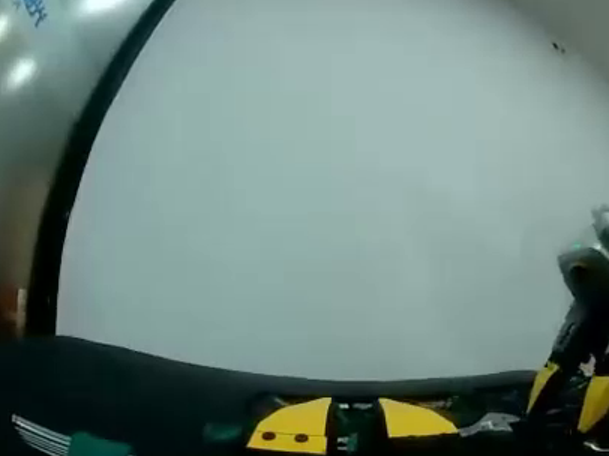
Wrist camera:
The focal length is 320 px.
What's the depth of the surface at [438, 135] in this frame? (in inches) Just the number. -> 30.0
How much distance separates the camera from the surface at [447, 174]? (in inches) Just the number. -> 29.1
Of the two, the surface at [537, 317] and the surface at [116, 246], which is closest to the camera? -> surface at [116, 246]
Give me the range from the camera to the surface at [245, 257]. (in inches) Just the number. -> 24.7
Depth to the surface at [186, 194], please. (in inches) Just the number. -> 25.1
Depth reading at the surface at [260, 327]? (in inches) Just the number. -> 23.6
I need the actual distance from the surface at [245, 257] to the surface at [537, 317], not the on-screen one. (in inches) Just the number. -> 31.1
